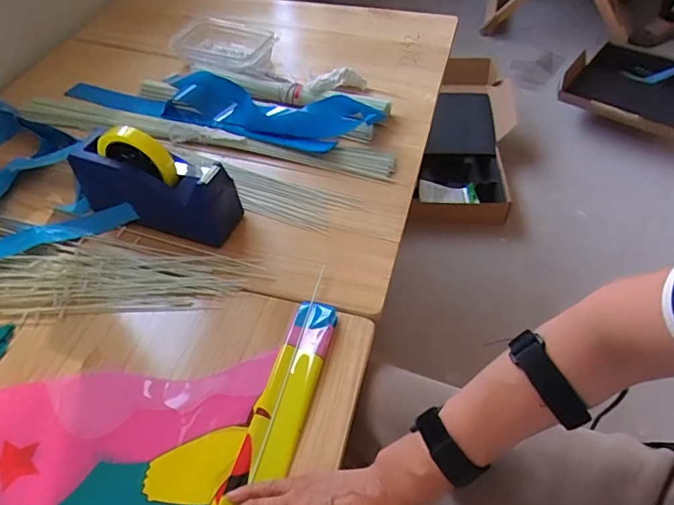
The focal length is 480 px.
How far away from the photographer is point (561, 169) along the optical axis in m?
1.383

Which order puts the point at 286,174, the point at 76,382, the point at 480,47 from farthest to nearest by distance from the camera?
1. the point at 480,47
2. the point at 286,174
3. the point at 76,382

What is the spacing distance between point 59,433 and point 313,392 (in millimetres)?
249

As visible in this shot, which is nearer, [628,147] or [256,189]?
[256,189]

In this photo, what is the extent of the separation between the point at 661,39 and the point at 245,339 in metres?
1.966

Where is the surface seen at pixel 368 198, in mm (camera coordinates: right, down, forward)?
(45, -76, 679)

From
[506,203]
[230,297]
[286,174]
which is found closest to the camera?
[230,297]

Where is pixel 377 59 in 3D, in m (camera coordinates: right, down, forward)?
(0.077, -0.369, 0.917)

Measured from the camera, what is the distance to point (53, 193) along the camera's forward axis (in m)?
0.695

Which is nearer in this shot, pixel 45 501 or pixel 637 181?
pixel 45 501

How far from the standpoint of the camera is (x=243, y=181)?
689 mm

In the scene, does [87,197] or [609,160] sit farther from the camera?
[609,160]

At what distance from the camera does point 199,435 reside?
0.471m

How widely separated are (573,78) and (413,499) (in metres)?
1.483

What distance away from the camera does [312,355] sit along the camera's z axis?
50.7 centimetres

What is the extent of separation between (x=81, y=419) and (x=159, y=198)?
0.260 metres

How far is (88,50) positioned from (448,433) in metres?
0.996

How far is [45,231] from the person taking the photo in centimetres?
63.2

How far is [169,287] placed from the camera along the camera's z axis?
0.577m

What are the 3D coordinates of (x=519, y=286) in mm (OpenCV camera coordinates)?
(503, 95, 1323)

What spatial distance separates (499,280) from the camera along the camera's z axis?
1316 mm

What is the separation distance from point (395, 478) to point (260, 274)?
292mm

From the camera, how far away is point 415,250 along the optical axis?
1.293 m
